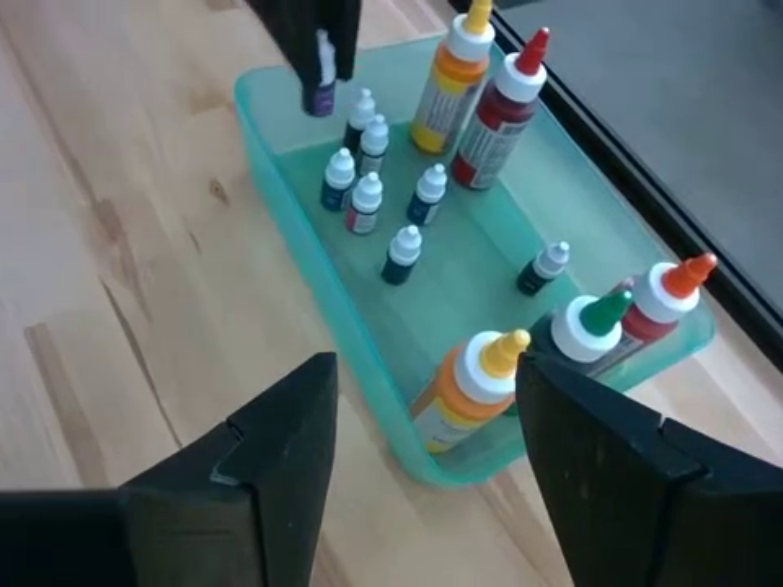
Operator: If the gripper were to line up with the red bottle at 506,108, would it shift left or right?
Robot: right
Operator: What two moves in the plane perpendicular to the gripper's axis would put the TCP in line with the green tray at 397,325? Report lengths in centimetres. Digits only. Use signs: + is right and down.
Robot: -0.8, +7.5
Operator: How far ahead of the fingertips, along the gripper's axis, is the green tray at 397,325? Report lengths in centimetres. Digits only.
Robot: 19.7
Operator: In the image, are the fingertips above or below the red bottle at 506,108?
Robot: below
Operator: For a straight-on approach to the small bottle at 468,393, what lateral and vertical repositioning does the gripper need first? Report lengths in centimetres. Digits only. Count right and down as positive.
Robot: +2.0, +5.5
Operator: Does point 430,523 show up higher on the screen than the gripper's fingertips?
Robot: no
